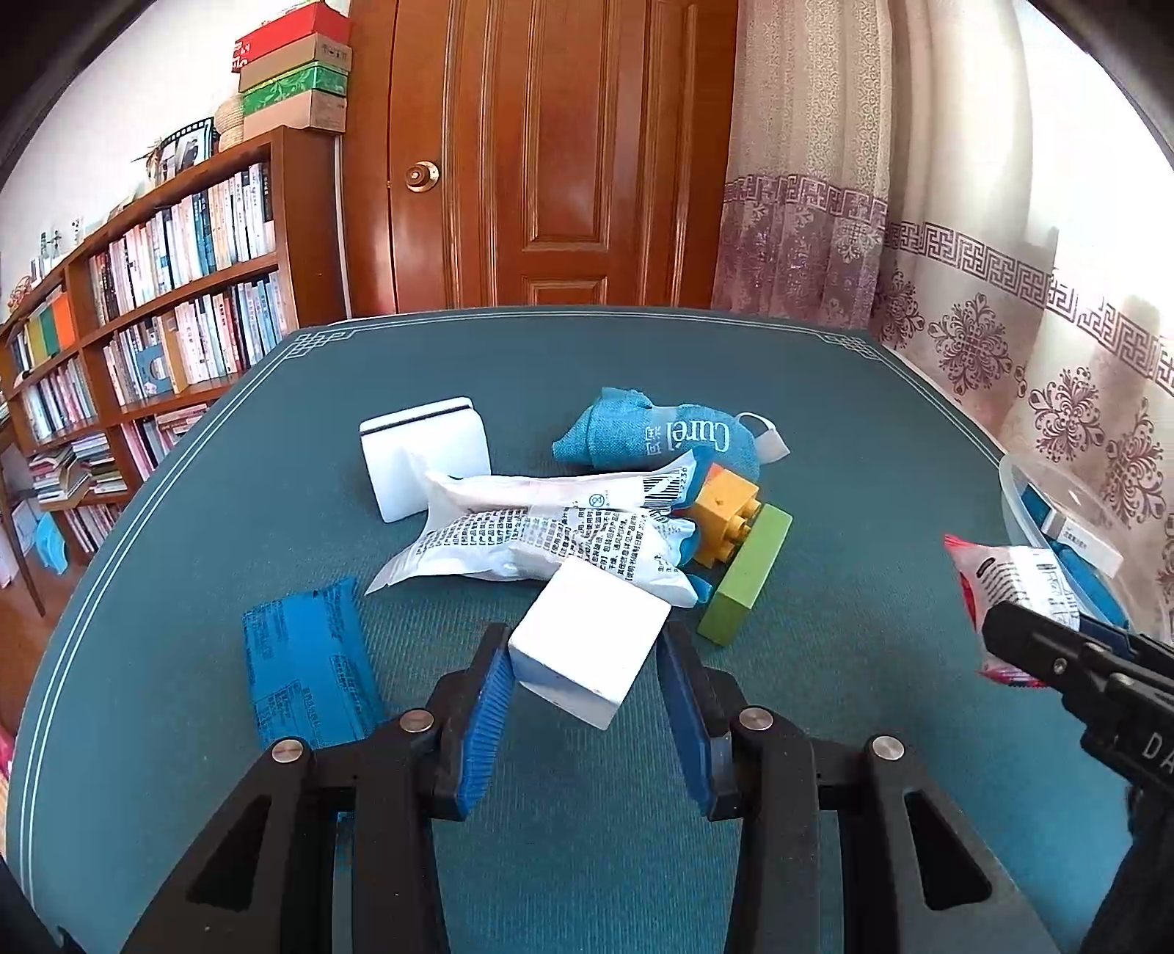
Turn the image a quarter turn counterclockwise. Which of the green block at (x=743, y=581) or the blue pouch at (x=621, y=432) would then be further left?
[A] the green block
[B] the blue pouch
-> [B] the blue pouch
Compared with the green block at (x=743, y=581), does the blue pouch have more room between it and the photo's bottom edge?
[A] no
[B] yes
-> [B] yes
